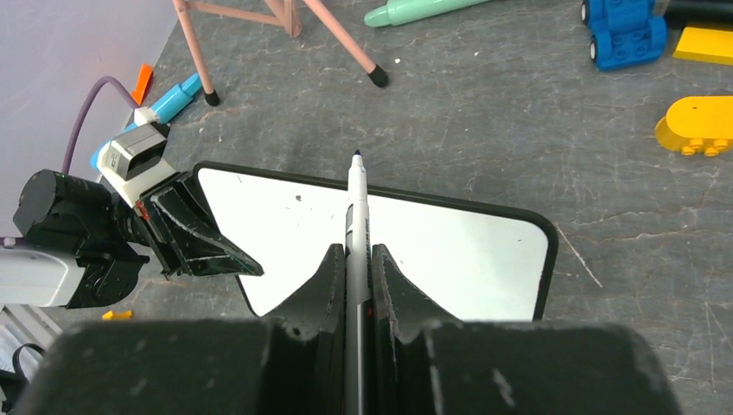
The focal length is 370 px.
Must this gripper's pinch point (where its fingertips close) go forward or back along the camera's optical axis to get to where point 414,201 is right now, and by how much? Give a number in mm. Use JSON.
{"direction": "forward", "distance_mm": 93}

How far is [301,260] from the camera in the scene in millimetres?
337

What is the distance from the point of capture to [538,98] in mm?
399

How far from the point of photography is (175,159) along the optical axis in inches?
23.23

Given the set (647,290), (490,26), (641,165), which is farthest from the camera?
(490,26)

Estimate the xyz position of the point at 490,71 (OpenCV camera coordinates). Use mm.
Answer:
(144, -158, 426)

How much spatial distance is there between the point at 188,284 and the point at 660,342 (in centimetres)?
53.8

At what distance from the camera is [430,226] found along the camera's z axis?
0.250 meters

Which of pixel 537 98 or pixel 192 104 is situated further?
pixel 192 104

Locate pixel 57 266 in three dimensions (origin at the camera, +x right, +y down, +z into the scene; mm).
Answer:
(-304, 57, 365)

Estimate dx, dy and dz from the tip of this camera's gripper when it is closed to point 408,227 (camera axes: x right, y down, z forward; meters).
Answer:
(0.031, -0.004, 0.110)

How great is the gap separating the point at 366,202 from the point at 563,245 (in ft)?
0.916

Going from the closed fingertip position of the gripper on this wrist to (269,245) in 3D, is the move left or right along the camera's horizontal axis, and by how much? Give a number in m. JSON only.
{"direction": "left", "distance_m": 0.087}

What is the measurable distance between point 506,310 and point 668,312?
0.165 metres

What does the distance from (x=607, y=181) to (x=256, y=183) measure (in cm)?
32.5

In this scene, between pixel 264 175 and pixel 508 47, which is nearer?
pixel 264 175

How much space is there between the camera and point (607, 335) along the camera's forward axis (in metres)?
0.033

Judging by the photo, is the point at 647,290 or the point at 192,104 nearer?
the point at 647,290

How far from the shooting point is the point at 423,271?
27.9 cm

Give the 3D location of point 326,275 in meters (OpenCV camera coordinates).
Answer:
(-0.011, 0.019, 0.108)

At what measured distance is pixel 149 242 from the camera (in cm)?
39.2

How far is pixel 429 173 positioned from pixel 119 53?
621 mm

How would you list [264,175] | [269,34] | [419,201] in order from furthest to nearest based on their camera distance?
[269,34] → [264,175] → [419,201]

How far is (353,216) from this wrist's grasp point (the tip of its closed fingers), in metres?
0.014

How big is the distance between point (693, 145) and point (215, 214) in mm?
429

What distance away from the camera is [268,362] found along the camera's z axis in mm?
38

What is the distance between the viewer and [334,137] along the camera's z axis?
0.486 metres
